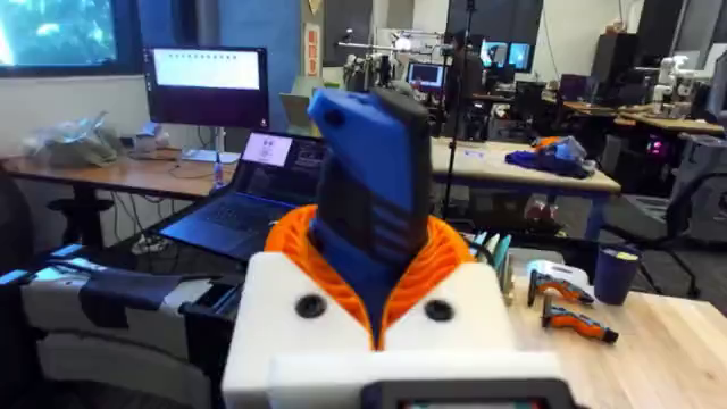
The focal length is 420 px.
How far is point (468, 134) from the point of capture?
11.234ft

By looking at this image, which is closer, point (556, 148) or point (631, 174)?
point (556, 148)

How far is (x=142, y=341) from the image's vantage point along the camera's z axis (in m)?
0.39

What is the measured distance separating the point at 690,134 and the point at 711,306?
151.22 inches

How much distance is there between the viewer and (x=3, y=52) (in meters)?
2.03

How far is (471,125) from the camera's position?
3586mm

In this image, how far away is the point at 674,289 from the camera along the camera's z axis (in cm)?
259.5

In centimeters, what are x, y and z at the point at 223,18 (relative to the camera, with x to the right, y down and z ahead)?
(-111.8, -138.3, 319.3)

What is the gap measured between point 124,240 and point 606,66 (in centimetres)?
573.2

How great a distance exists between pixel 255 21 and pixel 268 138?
7.700ft

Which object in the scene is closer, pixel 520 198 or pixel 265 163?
pixel 265 163

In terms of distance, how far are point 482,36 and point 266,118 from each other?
13.300 ft

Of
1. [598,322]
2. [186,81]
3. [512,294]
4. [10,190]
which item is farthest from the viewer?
[186,81]

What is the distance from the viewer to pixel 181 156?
1.94 metres

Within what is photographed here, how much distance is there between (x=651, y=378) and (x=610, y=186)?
1.74m

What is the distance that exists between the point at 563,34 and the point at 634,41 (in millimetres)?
836

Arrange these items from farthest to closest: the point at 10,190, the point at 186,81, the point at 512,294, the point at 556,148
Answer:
the point at 556,148 → the point at 186,81 → the point at 10,190 → the point at 512,294

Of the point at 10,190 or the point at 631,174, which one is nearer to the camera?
the point at 10,190

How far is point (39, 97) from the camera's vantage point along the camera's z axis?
82.28 inches

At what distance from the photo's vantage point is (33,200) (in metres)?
1.76

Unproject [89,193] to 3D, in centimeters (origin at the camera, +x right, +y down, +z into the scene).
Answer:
(-116.8, -1.9, 173.4)

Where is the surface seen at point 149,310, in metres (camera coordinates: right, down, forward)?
(-0.201, 0.103, 0.381)

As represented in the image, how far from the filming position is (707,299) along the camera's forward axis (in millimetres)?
2507
